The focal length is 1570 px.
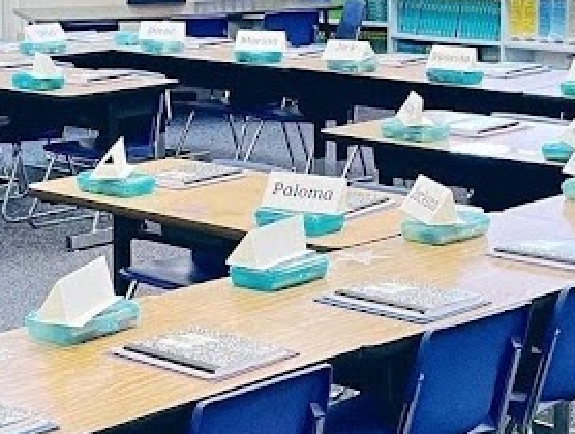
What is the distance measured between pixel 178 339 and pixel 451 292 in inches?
28.4

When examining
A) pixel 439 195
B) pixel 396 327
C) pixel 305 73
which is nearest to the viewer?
pixel 396 327

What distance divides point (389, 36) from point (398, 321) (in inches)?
286

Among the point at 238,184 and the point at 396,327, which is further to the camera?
the point at 238,184

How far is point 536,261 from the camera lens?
3948mm

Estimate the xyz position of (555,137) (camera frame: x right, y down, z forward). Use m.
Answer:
(0.96, -0.29, 5.71)

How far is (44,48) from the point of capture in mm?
8230

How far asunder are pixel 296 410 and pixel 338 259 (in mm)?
1021

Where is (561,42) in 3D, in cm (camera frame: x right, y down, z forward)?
(166, -106, 958)

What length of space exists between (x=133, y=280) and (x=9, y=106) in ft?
8.56

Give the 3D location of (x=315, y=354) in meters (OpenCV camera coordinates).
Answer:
(0.06, 0.28, 3.19)

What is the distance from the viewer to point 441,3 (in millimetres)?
10179

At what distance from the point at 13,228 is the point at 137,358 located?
4374mm

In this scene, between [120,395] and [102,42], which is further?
[102,42]

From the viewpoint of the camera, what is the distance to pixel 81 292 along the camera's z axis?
326 centimetres

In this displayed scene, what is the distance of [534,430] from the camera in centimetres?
465

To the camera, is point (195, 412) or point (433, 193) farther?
point (433, 193)

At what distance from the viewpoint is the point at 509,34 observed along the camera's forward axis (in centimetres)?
983

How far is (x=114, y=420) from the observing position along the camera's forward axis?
109 inches

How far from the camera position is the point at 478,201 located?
5714 mm

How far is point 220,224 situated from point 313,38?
582cm

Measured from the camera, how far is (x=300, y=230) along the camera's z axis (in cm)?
381

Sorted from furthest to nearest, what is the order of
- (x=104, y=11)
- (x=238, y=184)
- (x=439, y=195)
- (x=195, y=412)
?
1. (x=104, y=11)
2. (x=238, y=184)
3. (x=439, y=195)
4. (x=195, y=412)
